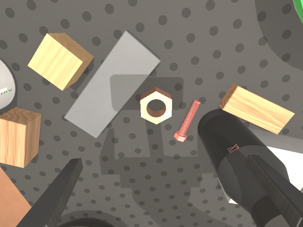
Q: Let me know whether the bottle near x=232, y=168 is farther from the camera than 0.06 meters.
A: yes
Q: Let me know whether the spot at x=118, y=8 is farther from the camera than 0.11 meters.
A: yes
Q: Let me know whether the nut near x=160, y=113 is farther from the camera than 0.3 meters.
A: no
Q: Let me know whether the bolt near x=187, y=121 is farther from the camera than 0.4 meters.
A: no
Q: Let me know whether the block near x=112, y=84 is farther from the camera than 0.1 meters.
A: yes
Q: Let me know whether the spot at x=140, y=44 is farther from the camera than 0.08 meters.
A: yes
